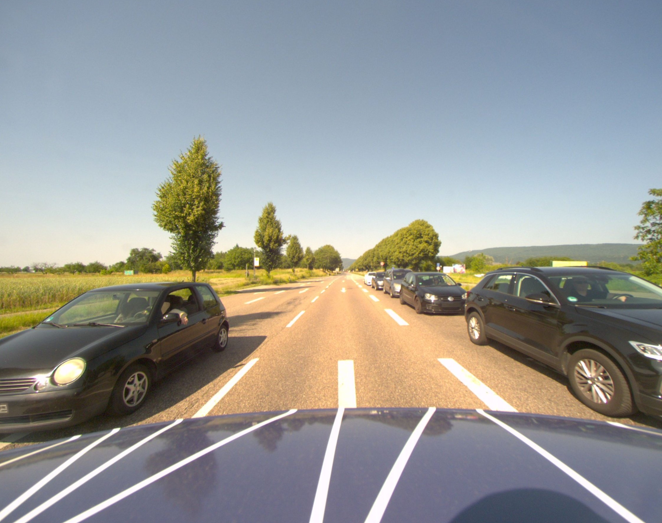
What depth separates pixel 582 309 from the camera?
13.1ft

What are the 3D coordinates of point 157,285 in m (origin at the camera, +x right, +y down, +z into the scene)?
(-14.87, 2.08, 23.75)

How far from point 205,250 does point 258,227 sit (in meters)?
20.6

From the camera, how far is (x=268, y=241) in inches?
1478

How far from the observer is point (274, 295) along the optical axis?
18524 millimetres

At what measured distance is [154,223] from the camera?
18.9 metres

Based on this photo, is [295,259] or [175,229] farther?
[295,259]

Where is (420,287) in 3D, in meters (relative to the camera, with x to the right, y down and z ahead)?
(3.30, 0.96, 9.67)

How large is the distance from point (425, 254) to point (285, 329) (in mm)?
73655

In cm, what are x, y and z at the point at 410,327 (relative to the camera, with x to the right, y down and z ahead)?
(228, 189, 752)

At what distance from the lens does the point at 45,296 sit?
15.5 meters

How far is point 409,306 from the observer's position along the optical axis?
10.1 meters

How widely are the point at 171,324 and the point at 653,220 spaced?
36.7 meters

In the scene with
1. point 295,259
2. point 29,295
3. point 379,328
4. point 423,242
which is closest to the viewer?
point 379,328

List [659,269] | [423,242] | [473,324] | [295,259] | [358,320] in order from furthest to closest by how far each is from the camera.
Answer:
[423,242] → [295,259] → [659,269] → [358,320] → [473,324]

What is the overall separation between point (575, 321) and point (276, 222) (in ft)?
125

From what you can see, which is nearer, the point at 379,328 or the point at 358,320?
the point at 379,328

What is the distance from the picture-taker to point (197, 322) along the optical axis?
5201mm

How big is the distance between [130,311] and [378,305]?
383 inches

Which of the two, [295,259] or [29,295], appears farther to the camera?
[295,259]

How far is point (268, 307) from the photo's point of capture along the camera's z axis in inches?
502

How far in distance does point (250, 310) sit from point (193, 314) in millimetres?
6870

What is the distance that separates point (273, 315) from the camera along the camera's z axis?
34.5 ft
